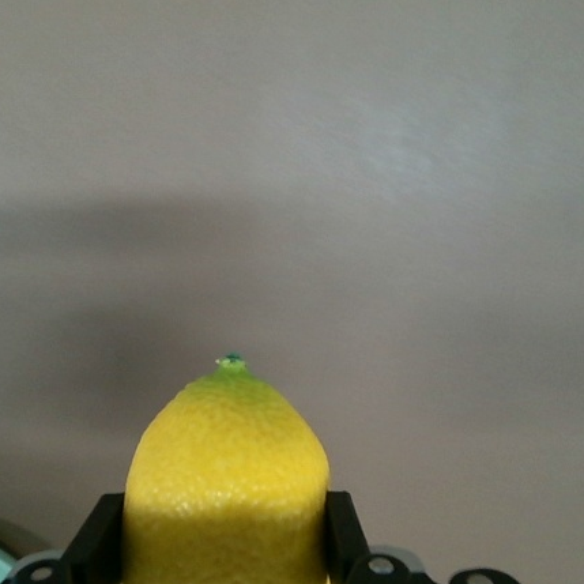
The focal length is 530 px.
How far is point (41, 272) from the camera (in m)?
0.326
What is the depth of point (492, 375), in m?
0.339
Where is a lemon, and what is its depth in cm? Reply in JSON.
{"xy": [228, 478], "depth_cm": 14.3}
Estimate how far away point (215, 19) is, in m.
0.288
